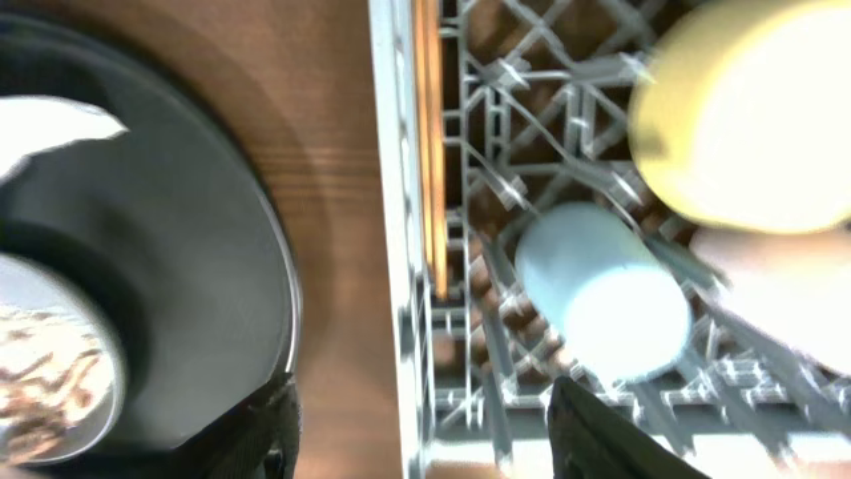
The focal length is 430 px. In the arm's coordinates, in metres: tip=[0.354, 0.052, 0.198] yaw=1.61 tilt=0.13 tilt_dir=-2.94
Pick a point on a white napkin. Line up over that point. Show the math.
White napkin: pixel (45, 121)
Where the gripper would land: (429, 215)
Error right in the picture ≈ -0.245 m
Error up in the picture ≈ 0.051 m
Picture right, in the arm's axes = (cos(yaw), sin(yaw)) = (cos(1.61), sin(1.61)) = (-0.039, 0.999)
Picture up, in the arm's axes = (-sin(yaw), cos(yaw)) = (-0.999, -0.039)
Move = error right × picture right + error up × picture up = -0.245 × (-0.039, 0.999) + 0.051 × (-0.999, -0.039) = (-0.041, -0.247) m
Target = tip + move = (0.354, 0.052) + (-0.041, -0.247) = (0.313, -0.195) m
Length of the move = √((-0.041)² + (-0.247)²) = 0.250 m
Lined up already (within 0.02 m)? 0.250 ≥ 0.02, so no
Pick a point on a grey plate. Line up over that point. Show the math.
Grey plate: pixel (140, 212)
Where the gripper would land: (429, 215)
Error right in the picture ≈ -0.206 m
Error up in the picture ≈ -0.012 m
Picture right, in the arm's axes = (cos(yaw), sin(yaw)) = (cos(1.61), sin(1.61)) = (-0.039, 0.999)
Picture up, in the arm's axes = (-sin(yaw), cos(yaw)) = (-0.999, -0.039)
Move = error right × picture right + error up × picture up = -0.206 × (-0.039, 0.999) + (-0.012) × (-0.999, -0.039) = (0.020, -0.205) m
Target = tip + move = (0.354, 0.052) + (0.020, -0.205) = (0.374, -0.153) m
Length of the move = √(0.020² + (-0.205)²) = 0.206 m
Lined up already (within 0.02 m)? 0.206 ≥ 0.02, so no
